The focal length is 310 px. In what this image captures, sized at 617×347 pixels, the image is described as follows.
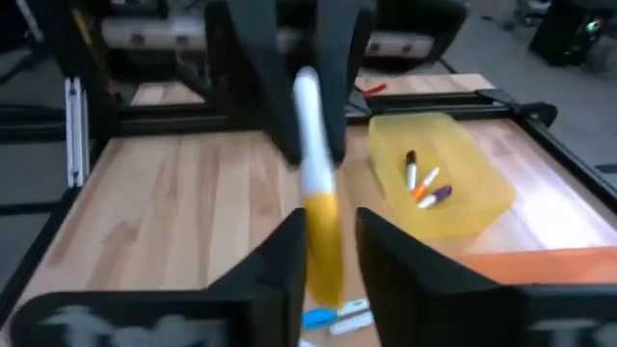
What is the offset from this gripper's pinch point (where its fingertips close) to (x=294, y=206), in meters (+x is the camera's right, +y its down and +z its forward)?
(-0.026, 0.028, 0.310)

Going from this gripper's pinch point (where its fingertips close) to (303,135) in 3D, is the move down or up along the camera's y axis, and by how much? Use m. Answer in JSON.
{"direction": "up", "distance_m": 0.032}

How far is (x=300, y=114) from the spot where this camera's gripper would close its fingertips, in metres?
0.043

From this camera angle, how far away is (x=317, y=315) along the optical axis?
0.303 meters

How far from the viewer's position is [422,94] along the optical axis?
616mm

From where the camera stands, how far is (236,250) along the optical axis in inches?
14.46

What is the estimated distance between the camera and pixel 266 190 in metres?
0.439

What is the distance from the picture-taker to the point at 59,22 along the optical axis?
394 millimetres

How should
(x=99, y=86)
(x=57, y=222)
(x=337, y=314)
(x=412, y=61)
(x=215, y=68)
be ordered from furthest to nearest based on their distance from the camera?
(x=99, y=86) > (x=57, y=222) > (x=337, y=314) > (x=412, y=61) > (x=215, y=68)

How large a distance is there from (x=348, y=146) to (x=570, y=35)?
3.398m

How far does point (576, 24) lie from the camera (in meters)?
2.691

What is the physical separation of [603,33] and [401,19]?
153.88 inches

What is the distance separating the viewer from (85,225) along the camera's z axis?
0.387m

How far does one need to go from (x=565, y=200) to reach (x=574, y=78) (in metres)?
3.152

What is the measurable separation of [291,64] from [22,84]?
3176mm

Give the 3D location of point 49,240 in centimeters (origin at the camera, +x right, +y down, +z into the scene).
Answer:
(-30.4, 8.1, 36.8)

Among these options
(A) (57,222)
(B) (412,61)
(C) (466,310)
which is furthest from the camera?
(A) (57,222)

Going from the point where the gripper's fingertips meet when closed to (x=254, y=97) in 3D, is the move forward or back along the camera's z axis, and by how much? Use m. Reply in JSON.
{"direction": "forward", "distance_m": 0.028}

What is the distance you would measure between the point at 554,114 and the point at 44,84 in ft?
10.287

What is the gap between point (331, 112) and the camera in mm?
119

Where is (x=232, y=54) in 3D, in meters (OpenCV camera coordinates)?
(-0.032, -0.052, 0.137)

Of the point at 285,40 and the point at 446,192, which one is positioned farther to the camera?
the point at 446,192

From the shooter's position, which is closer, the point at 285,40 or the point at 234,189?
the point at 285,40

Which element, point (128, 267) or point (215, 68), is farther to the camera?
point (128, 267)

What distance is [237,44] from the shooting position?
0.422ft

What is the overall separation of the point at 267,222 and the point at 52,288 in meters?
0.237

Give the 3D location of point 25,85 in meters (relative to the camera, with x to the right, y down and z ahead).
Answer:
(-2.152, -0.667, 2.382)
